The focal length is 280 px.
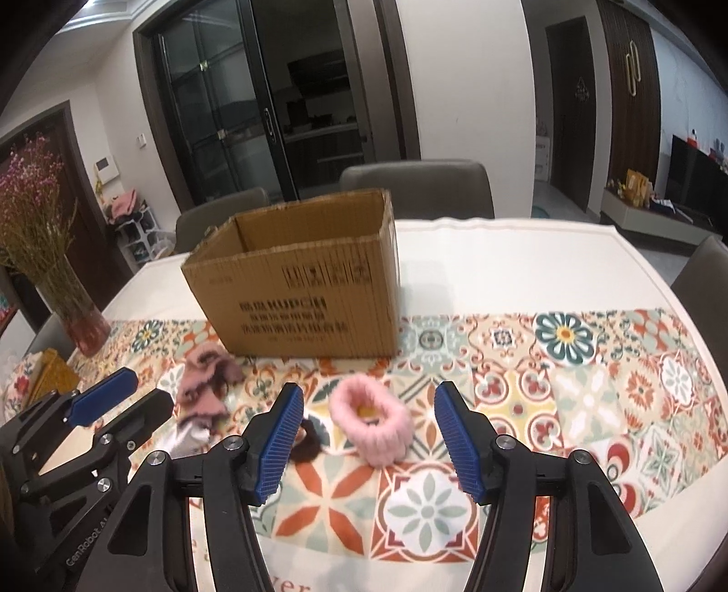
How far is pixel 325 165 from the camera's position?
3.041 metres

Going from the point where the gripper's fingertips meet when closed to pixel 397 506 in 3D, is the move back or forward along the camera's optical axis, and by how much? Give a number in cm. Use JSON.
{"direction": "forward", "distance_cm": 7.1}

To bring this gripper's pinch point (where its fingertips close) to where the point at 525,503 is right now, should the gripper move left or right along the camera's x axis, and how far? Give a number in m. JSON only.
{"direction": "right", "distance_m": 0.039}

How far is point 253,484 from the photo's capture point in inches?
2.51

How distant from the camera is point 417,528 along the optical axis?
0.597 feet

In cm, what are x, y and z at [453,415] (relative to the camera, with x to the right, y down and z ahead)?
(3.1, 3.7, 9.3)

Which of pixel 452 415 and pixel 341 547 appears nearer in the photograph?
pixel 452 415

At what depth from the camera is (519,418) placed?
0.237 m

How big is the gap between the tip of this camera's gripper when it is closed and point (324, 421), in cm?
17.1

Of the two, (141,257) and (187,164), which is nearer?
(187,164)

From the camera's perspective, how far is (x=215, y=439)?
26.7 centimetres

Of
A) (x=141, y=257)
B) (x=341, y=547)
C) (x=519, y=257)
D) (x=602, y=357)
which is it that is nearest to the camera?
(x=341, y=547)

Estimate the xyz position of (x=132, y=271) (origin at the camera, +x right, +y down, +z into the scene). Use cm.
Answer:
(-182.5, -32.7, 158.1)

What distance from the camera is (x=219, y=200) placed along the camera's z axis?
682 mm

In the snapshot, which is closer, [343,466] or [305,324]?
[343,466]

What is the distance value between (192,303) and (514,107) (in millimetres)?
1454

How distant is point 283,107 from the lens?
8.960ft

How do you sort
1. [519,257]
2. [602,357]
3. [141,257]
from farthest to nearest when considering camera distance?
[141,257]
[519,257]
[602,357]

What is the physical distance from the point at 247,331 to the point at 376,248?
0.626 ft

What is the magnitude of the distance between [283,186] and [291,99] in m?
2.346

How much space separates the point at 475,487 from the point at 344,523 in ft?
0.623

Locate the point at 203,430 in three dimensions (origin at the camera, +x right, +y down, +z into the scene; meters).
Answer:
(-0.191, 0.134, 0.264)

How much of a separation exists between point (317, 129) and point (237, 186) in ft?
6.026

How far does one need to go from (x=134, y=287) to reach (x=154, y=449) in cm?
64.4

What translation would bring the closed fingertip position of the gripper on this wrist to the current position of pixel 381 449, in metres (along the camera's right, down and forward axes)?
(0.009, 0.073, 0.081)

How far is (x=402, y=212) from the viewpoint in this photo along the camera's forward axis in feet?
2.070

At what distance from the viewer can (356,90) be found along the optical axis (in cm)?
116.8
